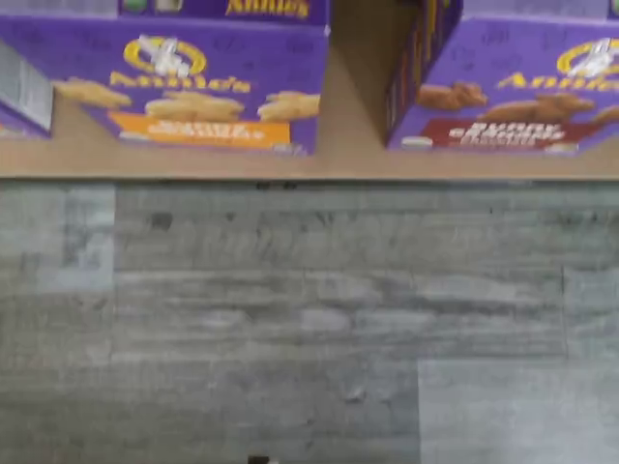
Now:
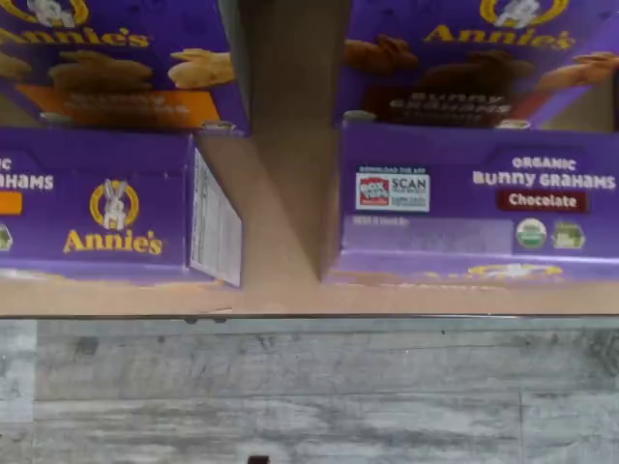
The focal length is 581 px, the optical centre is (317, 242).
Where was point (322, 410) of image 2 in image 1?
[378, 282]
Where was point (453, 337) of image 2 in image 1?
[499, 216]
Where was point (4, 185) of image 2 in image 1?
out of view
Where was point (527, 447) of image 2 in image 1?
[568, 315]
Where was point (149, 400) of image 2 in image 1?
[219, 271]
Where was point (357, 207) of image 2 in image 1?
out of view
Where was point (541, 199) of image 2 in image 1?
out of view
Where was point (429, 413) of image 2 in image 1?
[477, 284]
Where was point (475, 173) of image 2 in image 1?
out of view
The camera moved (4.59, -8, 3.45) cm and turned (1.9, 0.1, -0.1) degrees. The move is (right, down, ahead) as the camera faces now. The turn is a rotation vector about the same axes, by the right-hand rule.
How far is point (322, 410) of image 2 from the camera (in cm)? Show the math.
Same point in image 1: (378, 282)
Lens distortion: small
Corrected for the turn = (378, 282) rotated by (-1.9, -0.1, 0.1) degrees = (377, 302)
Shift in y = 302 - 410 = -108 px
Pixels from centre = 302 - 242 = 60 px
Depth = (focal length × move down - pixels from centre × move ahead) / shift = (581 × (-8) - 60 × 3.45) / (-108) = (-4648 - 207) / (-108) = -4855 / (-108) = 45.0 cm
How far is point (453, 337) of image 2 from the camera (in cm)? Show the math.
Same point in image 1: (499, 216)
Lens distortion: small
Corrected for the turn = (499, 216) rotated by (-1.9, -0.1, 0.1) degrees = (498, 236)
Shift in y = 236 - 337 = -101 px
Pixels from centre = 236 - 242 = -6 px
Depth = (focal length × move down - pixels from centre × move ahead) / shift = (581 × (-8) - (-6) × 3.45) / (-101) = (-4648 - (-20.7)) / (-101) = -4627.3 / (-101) = 45.8 cm
